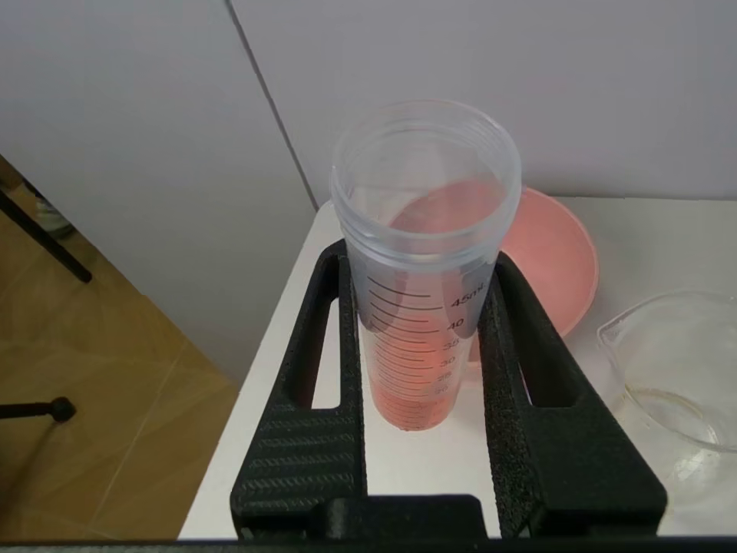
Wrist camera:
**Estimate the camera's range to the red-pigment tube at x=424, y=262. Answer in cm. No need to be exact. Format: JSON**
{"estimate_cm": 9}

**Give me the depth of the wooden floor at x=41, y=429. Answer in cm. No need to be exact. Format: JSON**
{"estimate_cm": 140}

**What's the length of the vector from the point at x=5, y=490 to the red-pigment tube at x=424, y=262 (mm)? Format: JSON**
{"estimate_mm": 1648}

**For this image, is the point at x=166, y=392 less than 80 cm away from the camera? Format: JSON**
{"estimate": false}

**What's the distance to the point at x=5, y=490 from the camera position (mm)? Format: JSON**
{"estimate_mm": 1304}

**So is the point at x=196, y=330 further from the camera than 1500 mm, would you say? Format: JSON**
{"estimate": false}

